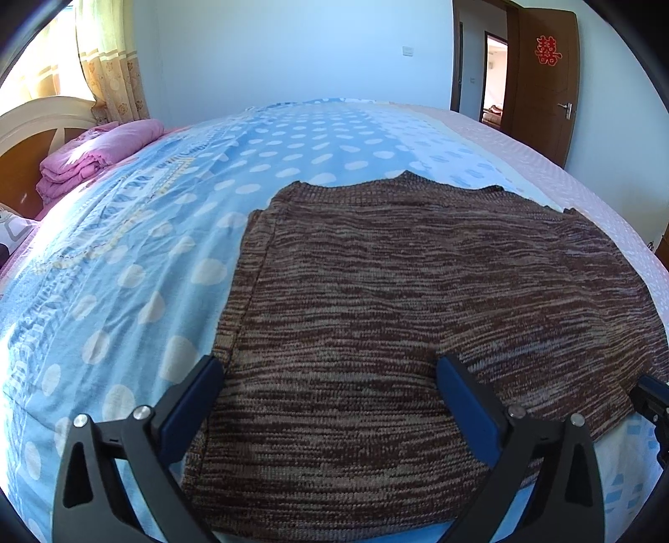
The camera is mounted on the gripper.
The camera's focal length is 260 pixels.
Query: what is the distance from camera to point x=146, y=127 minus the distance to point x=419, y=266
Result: 62.0cm.
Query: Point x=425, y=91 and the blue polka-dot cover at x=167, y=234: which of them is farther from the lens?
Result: Point x=425, y=91.
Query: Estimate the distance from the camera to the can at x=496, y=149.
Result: No can in this image.
